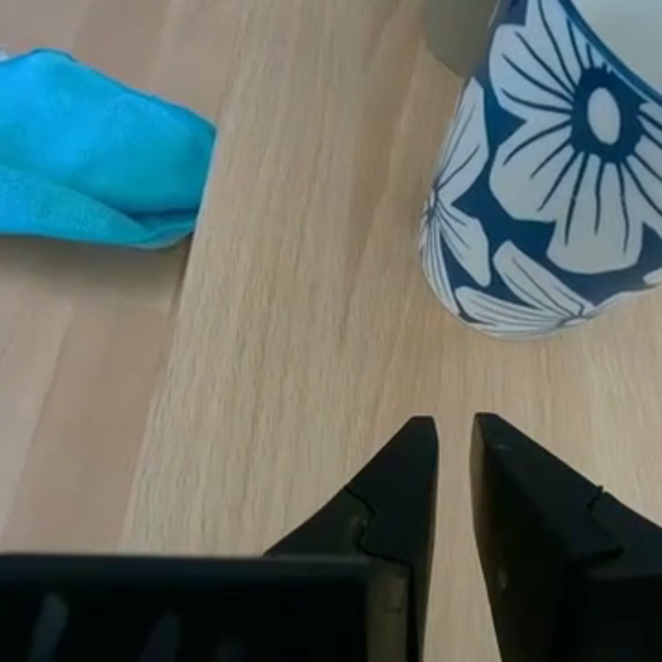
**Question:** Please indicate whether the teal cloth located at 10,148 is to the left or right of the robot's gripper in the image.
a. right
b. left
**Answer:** b

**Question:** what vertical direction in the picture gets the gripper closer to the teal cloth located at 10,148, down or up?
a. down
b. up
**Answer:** b

